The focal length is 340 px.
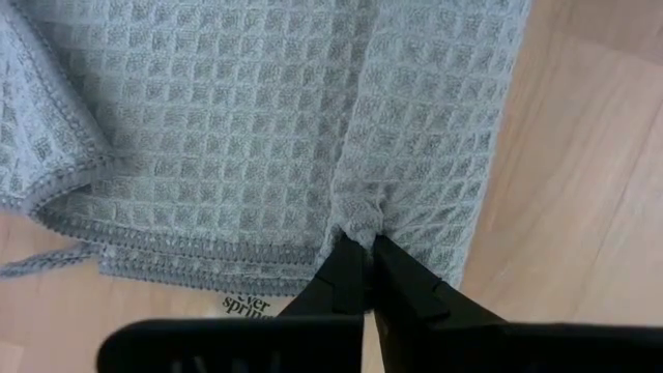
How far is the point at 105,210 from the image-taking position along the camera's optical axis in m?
0.11

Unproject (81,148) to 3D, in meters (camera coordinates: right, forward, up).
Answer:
(-0.078, 0.102, 0.013)

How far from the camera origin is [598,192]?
0.12 m

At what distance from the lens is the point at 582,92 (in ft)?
0.37

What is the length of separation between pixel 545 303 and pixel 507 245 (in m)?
0.03

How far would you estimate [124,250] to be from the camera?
4.43 inches

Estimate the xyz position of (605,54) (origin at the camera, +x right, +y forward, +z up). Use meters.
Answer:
(0.090, 0.110, 0.045)

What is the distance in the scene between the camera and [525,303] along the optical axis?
120 mm

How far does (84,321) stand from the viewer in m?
0.12

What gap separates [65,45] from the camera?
0.351ft

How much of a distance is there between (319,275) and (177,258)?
0.214 ft

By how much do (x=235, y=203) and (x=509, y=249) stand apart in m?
0.10

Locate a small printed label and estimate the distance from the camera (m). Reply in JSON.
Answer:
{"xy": [247, 305], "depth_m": 0.119}

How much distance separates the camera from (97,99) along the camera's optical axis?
0.11 metres

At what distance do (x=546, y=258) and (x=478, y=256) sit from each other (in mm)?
25

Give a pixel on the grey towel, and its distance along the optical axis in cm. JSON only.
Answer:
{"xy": [361, 220], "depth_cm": 9.9}
